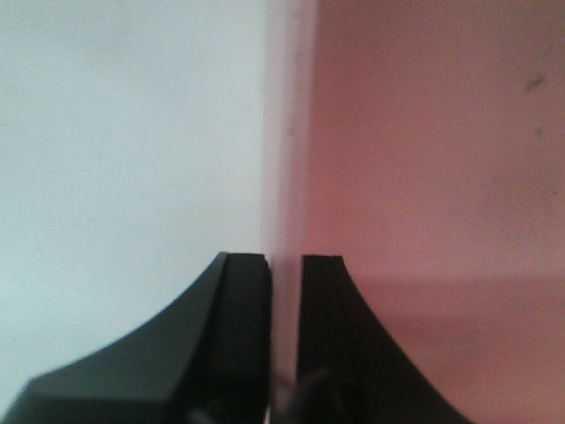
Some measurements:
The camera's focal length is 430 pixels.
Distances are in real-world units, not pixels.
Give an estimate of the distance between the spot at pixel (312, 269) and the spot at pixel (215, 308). 2.7 centimeters
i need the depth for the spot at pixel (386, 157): 14.9 centimeters
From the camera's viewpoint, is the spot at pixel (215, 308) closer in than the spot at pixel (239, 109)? Yes
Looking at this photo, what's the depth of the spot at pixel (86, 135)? 17.4 centimeters
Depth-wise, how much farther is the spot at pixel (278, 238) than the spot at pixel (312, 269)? 8.0 centimeters
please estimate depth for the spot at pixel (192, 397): 6.6 centimeters
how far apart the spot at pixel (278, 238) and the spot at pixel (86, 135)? 8.8 centimeters
